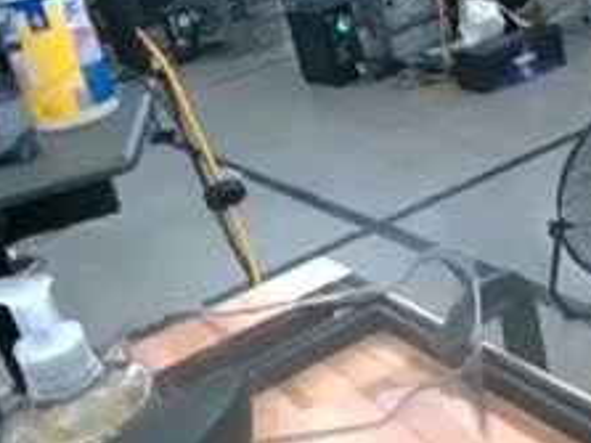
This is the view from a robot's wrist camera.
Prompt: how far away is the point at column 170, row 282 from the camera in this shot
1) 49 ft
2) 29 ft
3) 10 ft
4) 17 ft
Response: 3

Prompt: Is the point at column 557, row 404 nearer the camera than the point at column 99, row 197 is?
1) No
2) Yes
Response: 2

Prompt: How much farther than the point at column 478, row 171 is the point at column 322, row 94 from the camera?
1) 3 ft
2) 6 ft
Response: 2

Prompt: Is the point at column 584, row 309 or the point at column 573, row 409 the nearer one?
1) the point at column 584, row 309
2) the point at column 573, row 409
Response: 2

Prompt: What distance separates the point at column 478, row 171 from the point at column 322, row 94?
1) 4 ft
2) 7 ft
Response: 2

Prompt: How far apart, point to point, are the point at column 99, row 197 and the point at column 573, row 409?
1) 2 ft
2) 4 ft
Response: 1

